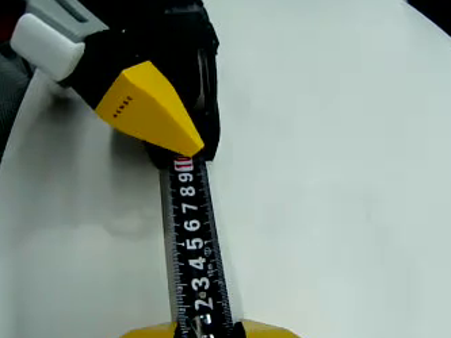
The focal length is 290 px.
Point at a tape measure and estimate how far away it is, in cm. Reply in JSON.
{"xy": [197, 279], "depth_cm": 12.4}
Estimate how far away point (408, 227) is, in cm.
14.2
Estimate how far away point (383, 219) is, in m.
0.146
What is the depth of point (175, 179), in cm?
15.1
